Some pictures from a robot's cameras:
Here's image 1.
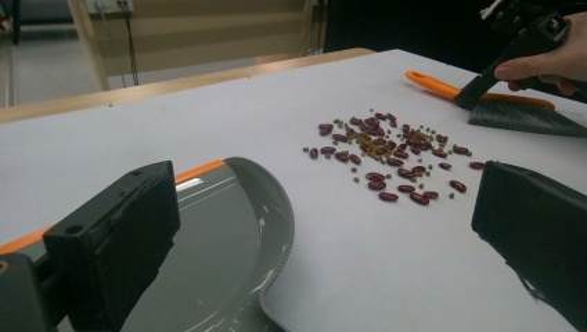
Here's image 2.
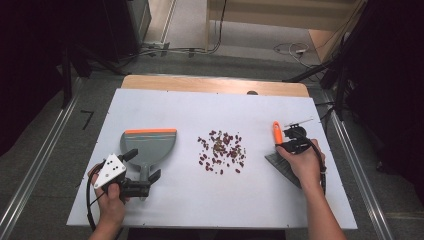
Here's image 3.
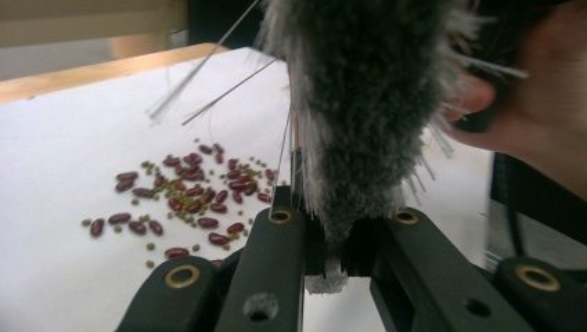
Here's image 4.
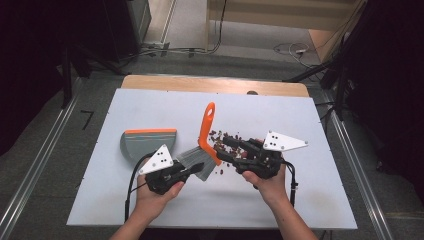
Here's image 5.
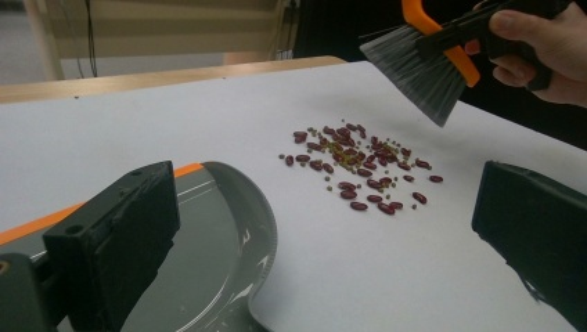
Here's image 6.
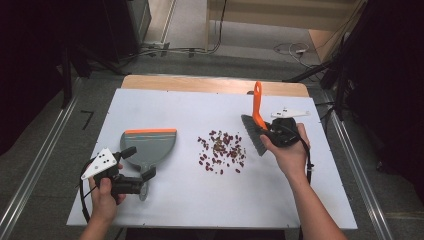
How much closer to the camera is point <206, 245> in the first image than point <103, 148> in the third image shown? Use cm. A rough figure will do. 10 centimeters
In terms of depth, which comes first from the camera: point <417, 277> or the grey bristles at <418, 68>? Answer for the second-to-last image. Point <417, 277>
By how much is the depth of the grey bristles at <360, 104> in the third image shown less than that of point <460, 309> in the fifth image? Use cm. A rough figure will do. 14 centimeters
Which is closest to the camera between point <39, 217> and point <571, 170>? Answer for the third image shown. Point <571, 170>
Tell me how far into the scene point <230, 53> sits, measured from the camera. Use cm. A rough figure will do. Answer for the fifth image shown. 165 centimeters
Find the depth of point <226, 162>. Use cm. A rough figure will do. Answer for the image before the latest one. 29 centimeters
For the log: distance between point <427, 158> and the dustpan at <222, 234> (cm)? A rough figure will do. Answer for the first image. 22 centimeters
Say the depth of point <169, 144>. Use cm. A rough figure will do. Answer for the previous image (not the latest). 30 centimeters
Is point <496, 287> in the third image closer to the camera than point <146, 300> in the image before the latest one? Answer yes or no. Yes
